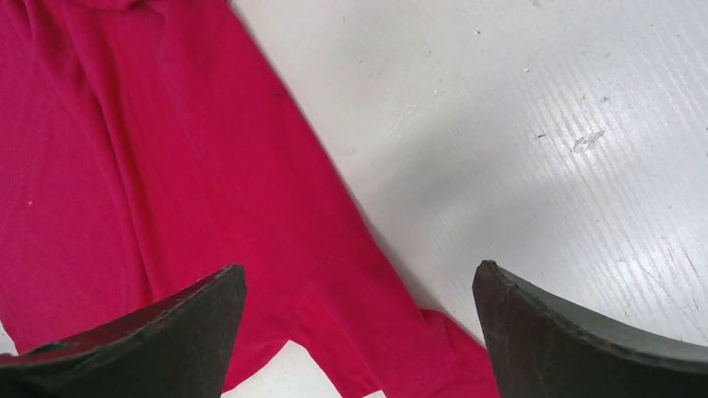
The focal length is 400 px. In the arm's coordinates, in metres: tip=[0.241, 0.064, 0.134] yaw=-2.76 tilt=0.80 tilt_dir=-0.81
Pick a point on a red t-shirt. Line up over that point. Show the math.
Red t-shirt: at (156, 177)
Going straight down, the gripper lands at: (425, 218)
Gap right in the picture: about -0.232 m
Gap up in the picture: about 0.024 m
Picture right, in the arm's axes = (cos(yaw), sin(yaw)) = (cos(-2.76), sin(-2.76)) = (-0.928, -0.372)
Picture up, in the arm's axes = (-sin(yaw), cos(yaw)) = (0.372, -0.928)
Move = gap right * picture right + gap up * picture up = -0.232 * (-0.928, -0.372) + 0.024 * (0.372, -0.928) = (0.224, 0.064) m
Goal = tip + move = (0.241, 0.064) + (0.224, 0.064) = (0.465, 0.128) m
Length of the move = sqrt(0.224^2 + 0.064^2) = 0.233 m
Already lined up (within 0.02 m)? 0.233 >= 0.02, so no
